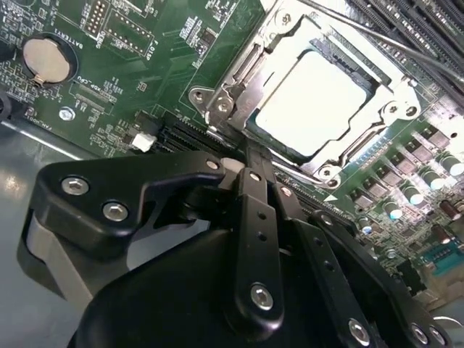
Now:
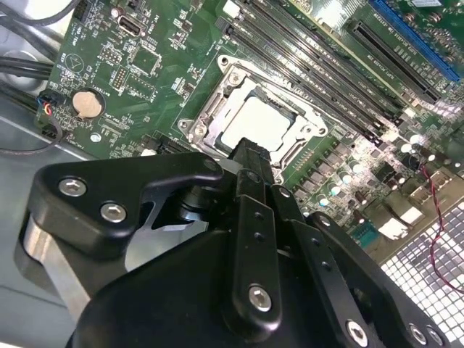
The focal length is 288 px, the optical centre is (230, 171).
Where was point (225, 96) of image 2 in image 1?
[266, 50]
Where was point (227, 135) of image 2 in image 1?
[265, 114]
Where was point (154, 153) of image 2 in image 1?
[154, 140]
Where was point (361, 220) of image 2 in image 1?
[446, 240]
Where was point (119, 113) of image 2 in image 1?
[99, 77]
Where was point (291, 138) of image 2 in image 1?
[363, 120]
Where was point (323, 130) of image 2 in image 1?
[413, 109]
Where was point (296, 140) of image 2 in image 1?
[371, 124]
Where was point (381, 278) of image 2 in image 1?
on the gripper
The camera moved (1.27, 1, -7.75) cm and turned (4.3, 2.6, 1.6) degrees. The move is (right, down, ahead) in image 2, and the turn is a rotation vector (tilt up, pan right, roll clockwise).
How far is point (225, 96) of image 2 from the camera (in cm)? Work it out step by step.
Same point in image 1: (266, 50)
Lens distortion: small
Without the rotation = (266, 50) rotated by (-4.3, -2.6, -1.6) degrees = (249, 74)
Shift in x = 249 - 225 = 24 px
Pixels from centre = 249 - 230 = 19 px
Depth = (focal length · move right - pixels from centre · move ahead) / shift = (288 · 1.27 - 19 · (-7.75)) / 24 = (365.76 - (-147.25)) / 24 = 513.01 / 24 = 21.4 cm
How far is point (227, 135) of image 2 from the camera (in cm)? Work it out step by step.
Same point in image 1: (265, 114)
Lens distortion: small
Without the rotation = (265, 114) rotated by (-4.3, -2.6, -1.6) degrees = (250, 136)
Shift in x = 250 - 227 = 23 px
Pixels from centre = 250 - 230 = 20 px
Depth = (focal length · move right - pixels from centre · move ahead) / shift = (288 · 1.27 - 20 · (-7.75)) / 23 = (365.76 - (-155)) / 23 = 520.76 / 23 = 22.6 cm
